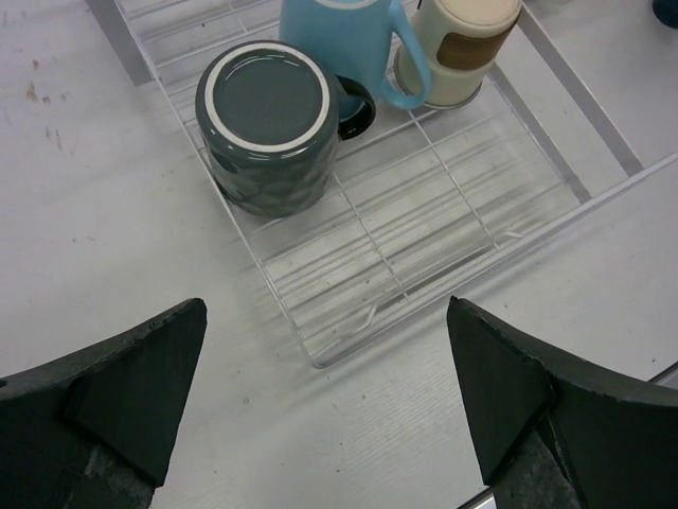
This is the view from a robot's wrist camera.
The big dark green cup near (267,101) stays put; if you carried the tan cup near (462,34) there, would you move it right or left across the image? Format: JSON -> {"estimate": "left"}
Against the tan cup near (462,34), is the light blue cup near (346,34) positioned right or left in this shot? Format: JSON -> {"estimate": "left"}
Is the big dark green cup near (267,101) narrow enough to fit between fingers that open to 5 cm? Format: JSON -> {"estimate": false}
